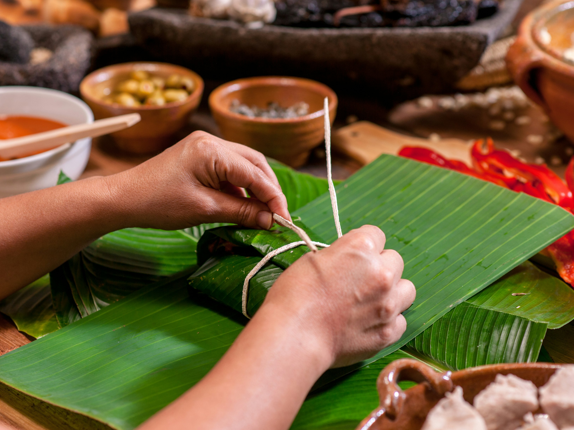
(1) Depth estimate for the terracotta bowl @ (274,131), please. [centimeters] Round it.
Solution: 64 cm
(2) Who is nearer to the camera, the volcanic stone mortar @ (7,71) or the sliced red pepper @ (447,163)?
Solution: The sliced red pepper
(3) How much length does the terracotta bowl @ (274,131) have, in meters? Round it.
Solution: 0.12 m
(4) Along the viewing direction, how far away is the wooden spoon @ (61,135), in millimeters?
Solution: 593 mm
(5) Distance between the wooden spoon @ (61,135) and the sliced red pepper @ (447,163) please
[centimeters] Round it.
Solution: 34 cm
